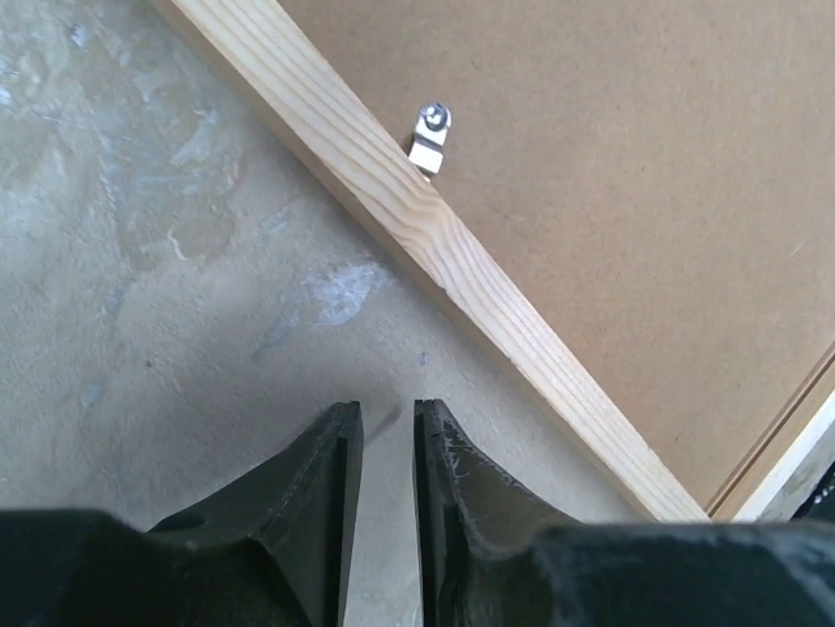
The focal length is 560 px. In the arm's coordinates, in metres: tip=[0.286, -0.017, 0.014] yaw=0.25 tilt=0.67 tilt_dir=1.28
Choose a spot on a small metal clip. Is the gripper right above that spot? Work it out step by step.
Small metal clip: pixel (435, 118)
Spot straight below the gripper: (378, 401)
Offset right in the image ~ 0.013 m
Offset up in the image ~ 0.074 m
Image right, in the arm's axes = (cos(yaw), sin(yaw)) = (cos(0.25), sin(0.25)) = (0.969, 0.247)
Image up, in the arm's axes = (-sin(yaw), cos(yaw)) = (-0.247, 0.969)
Move = offset right * image right + offset up * image up = 0.013 * (0.969, 0.247) + 0.074 * (-0.247, 0.969) = (-0.006, 0.075) m
Goal = tip + move = (0.286, -0.017) + (-0.006, 0.075) = (0.280, 0.058) m
Distance to move = sqrt((-0.006)**2 + 0.075**2) = 0.075 m
Lined up (within 0.02 m)? 0.075 >= 0.02, so no
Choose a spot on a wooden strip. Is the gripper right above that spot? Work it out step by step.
Wooden strip: pixel (245, 35)
Spot straight below the gripper: (378, 401)
Offset right in the image ~ -0.032 m
Offset up in the image ~ 0.087 m
Image right, in the arm's axes = (cos(yaw), sin(yaw)) = (cos(0.25), sin(0.25)) = (0.969, 0.247)
Image up, in the arm's axes = (-sin(yaw), cos(yaw)) = (-0.247, 0.969)
Move = offset right * image right + offset up * image up = -0.032 * (0.969, 0.247) + 0.087 * (-0.247, 0.969) = (-0.052, 0.076) m
Goal = tip + move = (0.286, -0.017) + (-0.052, 0.076) = (0.234, 0.059) m
Distance to move = sqrt((-0.052)**2 + 0.076**2) = 0.092 m
Lined up (within 0.02 m)? 0.092 >= 0.02, so no
